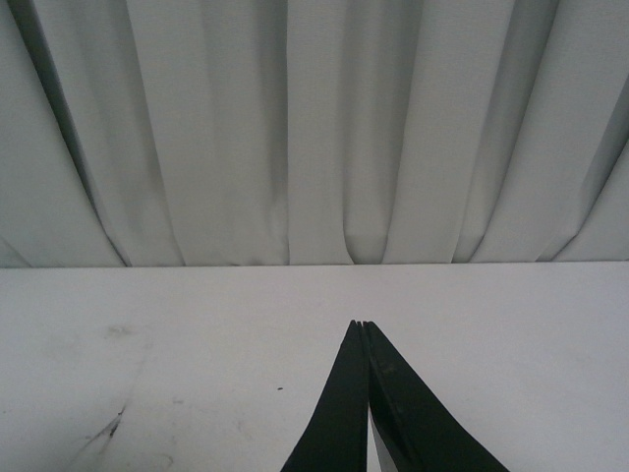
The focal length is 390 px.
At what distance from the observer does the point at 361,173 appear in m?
0.46

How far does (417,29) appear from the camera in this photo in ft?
1.24

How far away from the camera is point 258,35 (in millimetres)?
371

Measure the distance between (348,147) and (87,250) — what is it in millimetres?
378

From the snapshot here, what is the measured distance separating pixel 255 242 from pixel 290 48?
0.815 feet

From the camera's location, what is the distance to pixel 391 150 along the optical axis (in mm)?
448

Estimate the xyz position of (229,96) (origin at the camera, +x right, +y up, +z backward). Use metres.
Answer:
(-0.087, 0.146, -0.397)

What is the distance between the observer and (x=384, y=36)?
1.247 ft

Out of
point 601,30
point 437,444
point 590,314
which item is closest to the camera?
point 437,444

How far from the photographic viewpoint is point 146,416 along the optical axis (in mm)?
354

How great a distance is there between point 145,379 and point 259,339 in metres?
0.12

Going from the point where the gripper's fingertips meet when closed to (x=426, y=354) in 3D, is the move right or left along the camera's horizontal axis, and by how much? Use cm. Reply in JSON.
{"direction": "right", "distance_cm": 11.2}

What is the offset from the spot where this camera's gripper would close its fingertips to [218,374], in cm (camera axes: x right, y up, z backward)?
(-10.6, -11.3, -29.7)

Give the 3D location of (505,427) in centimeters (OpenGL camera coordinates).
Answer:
(17.0, -16.7, -34.6)

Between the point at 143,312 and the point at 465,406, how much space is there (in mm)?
373

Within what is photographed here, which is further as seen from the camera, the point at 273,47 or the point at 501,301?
the point at 501,301

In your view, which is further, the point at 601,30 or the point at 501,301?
the point at 501,301

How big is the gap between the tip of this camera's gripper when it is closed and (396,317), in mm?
386

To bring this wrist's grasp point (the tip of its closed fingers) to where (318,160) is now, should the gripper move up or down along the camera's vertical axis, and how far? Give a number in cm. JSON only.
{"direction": "up", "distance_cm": 11.1}

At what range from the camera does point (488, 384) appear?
385 mm

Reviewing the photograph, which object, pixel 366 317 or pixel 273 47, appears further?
pixel 366 317

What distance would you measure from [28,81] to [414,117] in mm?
394

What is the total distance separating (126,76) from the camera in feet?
1.28

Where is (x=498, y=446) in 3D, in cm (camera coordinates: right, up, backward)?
(15.7, -17.6, -33.0)

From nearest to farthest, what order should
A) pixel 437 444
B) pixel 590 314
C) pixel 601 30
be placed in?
pixel 437 444, pixel 601 30, pixel 590 314

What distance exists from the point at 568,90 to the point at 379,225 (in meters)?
0.25

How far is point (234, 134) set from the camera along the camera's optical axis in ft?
1.38
